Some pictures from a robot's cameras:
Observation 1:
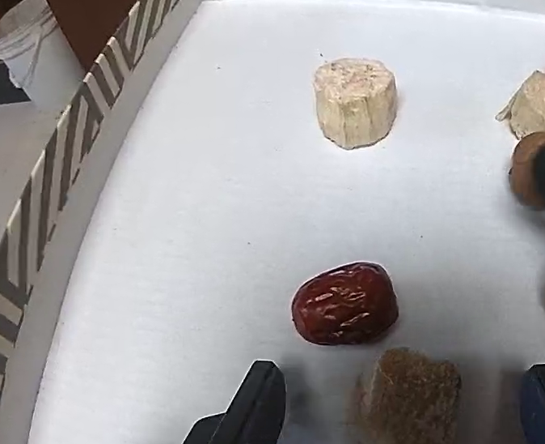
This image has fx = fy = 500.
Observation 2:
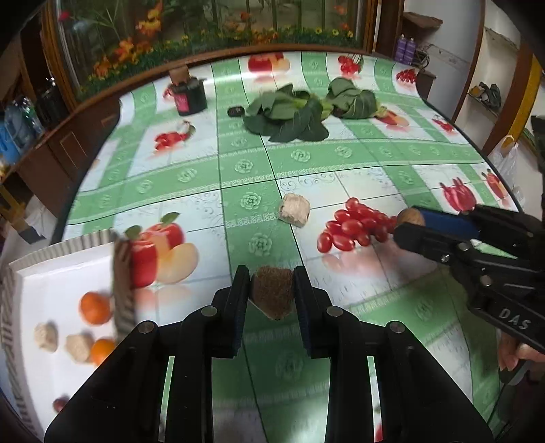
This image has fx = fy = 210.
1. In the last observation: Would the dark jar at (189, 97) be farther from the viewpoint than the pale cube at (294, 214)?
yes
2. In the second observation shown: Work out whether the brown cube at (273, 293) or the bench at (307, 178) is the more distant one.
bench
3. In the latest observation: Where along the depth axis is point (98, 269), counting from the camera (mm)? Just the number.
156
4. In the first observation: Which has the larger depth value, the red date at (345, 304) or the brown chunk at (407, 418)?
red date
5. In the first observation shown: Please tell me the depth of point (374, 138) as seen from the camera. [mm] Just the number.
170
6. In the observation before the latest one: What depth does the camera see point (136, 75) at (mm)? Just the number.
197
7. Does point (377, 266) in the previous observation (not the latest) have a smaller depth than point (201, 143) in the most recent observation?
yes
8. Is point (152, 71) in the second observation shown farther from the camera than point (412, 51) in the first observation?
yes
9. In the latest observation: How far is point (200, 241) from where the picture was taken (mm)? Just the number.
182
